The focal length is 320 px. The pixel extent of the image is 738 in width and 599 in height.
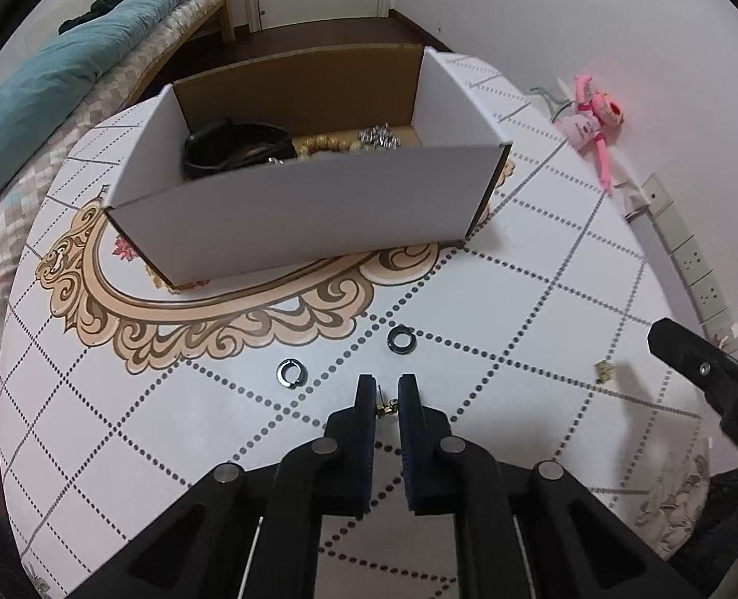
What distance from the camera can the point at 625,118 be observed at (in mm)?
477

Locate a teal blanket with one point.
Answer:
(71, 52)

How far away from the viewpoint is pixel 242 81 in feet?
0.53

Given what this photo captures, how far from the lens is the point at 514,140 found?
0.752 feet

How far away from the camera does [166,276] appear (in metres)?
0.15

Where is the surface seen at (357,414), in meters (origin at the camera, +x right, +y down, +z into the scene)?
(-0.004, 0.038, 0.100)

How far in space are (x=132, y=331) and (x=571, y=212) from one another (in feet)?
1.00

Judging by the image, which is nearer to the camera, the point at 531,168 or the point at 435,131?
the point at 435,131

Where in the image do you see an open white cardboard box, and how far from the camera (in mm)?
[299,218], 137 mm

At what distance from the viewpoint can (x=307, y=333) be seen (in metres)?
0.15

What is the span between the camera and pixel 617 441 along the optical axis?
0.417ft

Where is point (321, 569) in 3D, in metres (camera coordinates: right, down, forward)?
(-0.023, 0.121, 0.104)

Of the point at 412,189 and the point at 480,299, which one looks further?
the point at 480,299

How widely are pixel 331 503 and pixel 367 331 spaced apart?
9.5cm

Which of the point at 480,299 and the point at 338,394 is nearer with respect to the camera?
the point at 338,394

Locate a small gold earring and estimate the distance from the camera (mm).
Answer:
(386, 407), 138 mm

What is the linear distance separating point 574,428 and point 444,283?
0.11 metres

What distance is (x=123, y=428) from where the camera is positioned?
0.12 metres

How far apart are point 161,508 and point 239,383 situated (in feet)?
0.28

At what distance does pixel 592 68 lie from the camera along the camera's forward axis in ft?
1.63
